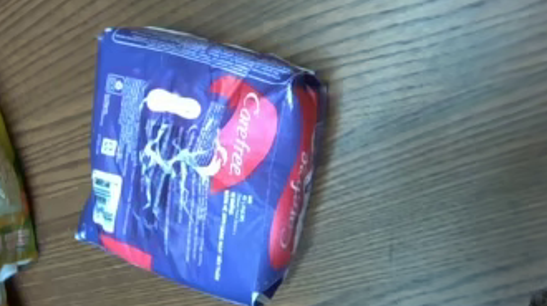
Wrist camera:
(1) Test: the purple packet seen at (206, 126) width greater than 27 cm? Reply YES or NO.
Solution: NO
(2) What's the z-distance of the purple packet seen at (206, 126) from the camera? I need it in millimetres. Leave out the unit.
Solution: 266
